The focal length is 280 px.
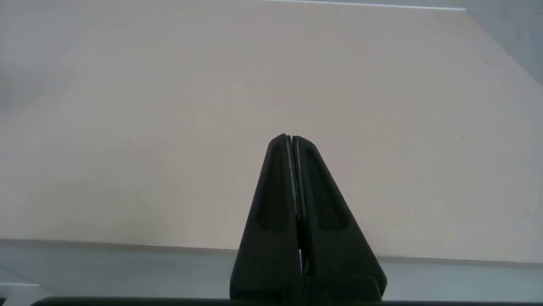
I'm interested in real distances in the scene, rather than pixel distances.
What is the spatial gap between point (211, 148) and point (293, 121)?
98mm

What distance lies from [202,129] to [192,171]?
0.053 metres

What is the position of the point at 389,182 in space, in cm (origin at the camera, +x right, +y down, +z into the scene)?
(12.1, 3.0, 28.4)

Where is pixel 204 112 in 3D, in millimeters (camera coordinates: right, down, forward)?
(-78, -47, 328)

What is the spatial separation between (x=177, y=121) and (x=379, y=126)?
234mm

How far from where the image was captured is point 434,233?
24.5cm

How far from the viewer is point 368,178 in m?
0.286

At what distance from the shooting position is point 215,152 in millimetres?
298

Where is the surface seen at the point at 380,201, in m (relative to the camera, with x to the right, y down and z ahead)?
(0.106, 0.048, 0.269)

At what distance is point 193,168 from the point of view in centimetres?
28.8

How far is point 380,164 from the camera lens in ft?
0.973

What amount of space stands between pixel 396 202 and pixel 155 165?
24.3cm

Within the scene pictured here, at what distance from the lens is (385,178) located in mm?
287

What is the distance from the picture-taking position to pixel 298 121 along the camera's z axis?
0.325m

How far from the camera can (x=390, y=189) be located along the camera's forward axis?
279 mm

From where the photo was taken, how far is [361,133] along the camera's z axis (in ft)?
1.045
